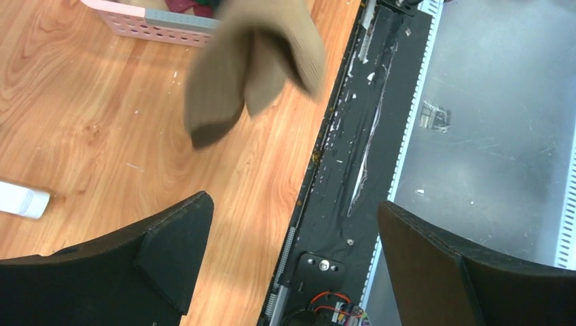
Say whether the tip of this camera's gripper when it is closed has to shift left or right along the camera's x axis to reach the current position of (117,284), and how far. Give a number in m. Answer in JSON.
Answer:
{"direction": "left", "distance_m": 0.043}

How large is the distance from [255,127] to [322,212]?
0.153 m

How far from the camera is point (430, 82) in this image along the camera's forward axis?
484 millimetres

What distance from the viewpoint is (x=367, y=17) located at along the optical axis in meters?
0.471

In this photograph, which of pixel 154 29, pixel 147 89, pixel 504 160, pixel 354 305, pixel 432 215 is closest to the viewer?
pixel 154 29

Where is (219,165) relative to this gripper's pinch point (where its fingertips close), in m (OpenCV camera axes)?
(-0.098, -0.019, 0.241)

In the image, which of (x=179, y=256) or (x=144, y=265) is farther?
(x=179, y=256)

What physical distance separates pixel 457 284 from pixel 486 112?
53.7 centimetres

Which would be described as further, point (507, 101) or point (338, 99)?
point (507, 101)

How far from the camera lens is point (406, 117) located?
465mm

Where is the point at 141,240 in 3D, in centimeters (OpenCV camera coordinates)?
(-4.4, 2.2, 8.5)

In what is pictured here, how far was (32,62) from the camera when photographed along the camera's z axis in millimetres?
349

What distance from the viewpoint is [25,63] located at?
0.347 meters

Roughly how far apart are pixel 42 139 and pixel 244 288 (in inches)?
11.98

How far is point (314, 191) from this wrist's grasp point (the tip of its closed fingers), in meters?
0.272

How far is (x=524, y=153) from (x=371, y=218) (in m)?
0.328

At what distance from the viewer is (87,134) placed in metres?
0.355

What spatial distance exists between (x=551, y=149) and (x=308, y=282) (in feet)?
1.695

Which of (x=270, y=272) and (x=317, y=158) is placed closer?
(x=270, y=272)

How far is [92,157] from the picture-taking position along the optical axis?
0.354 metres

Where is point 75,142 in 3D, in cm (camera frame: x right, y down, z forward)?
(-26.4, -2.8, 35.1)

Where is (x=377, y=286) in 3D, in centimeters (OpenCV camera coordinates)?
(12.3, 17.5, 42.5)

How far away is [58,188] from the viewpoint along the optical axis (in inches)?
13.47

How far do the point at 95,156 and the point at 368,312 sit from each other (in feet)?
1.375

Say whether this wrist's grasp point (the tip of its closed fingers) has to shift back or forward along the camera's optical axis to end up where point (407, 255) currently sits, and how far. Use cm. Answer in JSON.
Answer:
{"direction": "back", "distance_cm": 4.1}

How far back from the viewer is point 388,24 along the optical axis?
0.477m

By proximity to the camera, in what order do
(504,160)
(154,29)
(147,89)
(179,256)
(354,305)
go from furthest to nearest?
(504,160)
(354,305)
(147,89)
(154,29)
(179,256)
